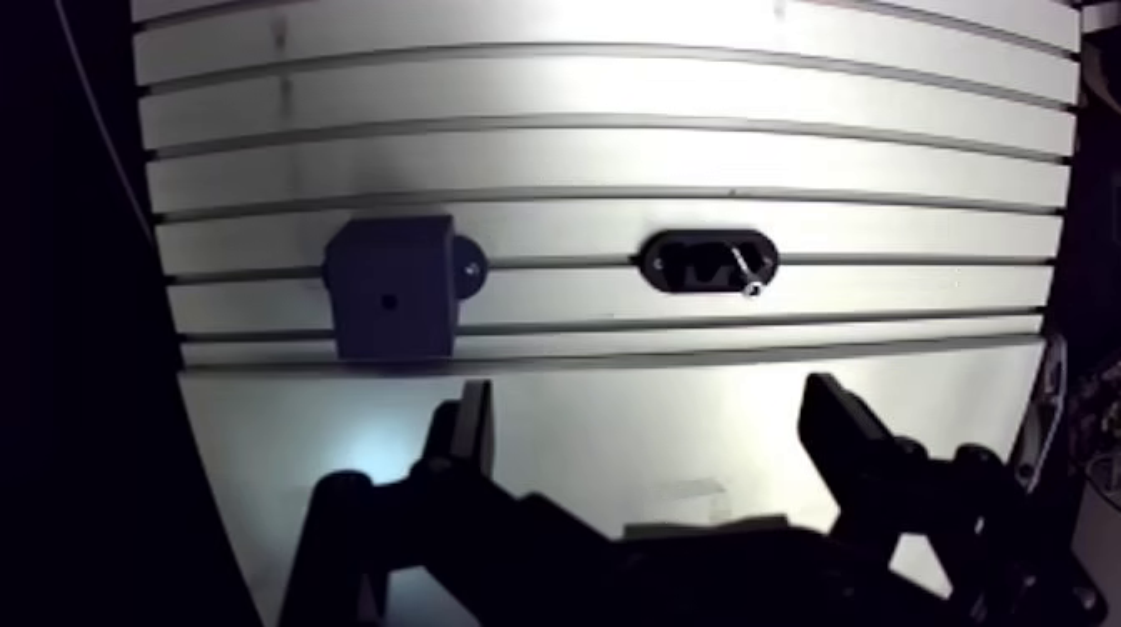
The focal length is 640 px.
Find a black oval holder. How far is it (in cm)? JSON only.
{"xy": [684, 264], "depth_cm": 44.1}
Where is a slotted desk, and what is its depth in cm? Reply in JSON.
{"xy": [668, 149], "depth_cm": 42.5}
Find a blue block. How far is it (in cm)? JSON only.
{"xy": [394, 287], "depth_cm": 38.2}
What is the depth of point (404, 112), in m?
0.408
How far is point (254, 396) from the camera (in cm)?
47.1
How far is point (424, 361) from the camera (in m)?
0.479
